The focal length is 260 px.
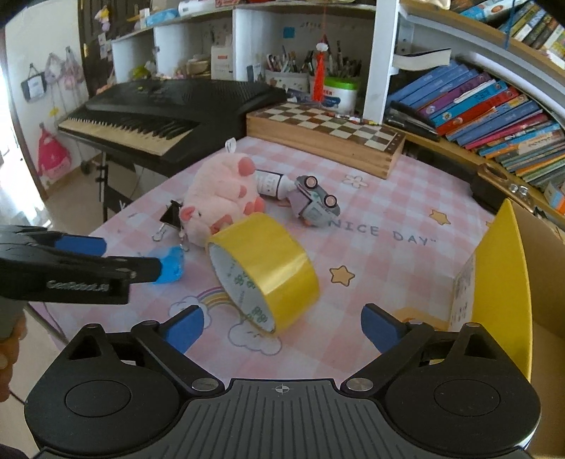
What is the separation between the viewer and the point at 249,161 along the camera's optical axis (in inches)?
10.24

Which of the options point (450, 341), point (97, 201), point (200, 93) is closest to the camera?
point (450, 341)

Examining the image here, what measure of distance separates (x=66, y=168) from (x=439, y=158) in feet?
8.329

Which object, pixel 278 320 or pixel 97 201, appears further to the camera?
pixel 97 201

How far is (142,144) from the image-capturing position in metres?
0.449

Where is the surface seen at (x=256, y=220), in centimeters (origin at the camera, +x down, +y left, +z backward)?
(-1.7, 2.0, -18.9)

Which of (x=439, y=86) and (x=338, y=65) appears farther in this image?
(x=338, y=65)

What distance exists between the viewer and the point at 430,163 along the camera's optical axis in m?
0.482

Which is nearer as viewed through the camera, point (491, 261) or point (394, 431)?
point (394, 431)

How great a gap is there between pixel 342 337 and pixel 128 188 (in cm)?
163.7

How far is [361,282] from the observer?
0.825ft

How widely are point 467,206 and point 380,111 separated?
25.1 centimetres

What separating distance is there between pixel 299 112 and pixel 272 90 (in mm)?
136

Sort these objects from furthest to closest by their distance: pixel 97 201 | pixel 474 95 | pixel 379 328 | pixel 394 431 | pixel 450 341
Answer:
pixel 97 201 → pixel 474 95 → pixel 379 328 → pixel 450 341 → pixel 394 431

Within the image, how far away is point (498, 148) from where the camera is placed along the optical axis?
0.410 metres

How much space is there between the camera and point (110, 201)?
3.351 ft

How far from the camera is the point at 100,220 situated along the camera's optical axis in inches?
53.11

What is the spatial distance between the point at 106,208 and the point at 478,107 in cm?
145.7

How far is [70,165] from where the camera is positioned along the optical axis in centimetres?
167.3

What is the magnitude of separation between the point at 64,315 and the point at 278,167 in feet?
1.180

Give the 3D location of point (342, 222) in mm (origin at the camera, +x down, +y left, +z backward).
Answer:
(-26, -70, -314)

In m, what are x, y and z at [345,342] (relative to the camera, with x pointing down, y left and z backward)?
(0.082, -0.052, -0.206)

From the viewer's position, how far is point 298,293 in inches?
6.93
